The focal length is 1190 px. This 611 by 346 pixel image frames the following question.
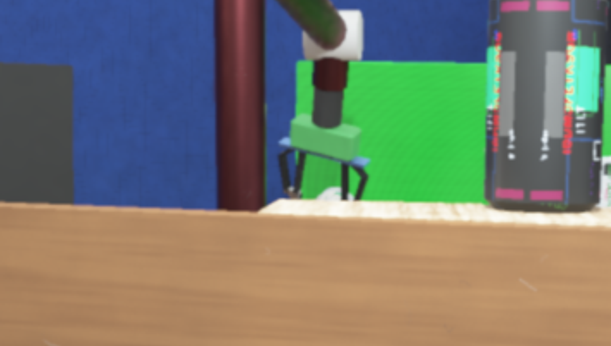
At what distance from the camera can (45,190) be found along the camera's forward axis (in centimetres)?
110.1

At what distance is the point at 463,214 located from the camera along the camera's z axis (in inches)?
25.31

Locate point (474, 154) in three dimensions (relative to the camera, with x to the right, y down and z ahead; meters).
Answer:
(0.323, -0.037, 2.272)

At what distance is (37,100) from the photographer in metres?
1.095

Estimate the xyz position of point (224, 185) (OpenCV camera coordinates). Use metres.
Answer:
(-0.080, 0.012, 1.206)

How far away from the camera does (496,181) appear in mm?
663

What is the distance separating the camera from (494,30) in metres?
0.665

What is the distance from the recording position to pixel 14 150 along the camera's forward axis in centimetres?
109.0

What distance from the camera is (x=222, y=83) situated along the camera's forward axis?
47.01 inches

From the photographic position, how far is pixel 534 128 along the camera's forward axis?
647mm
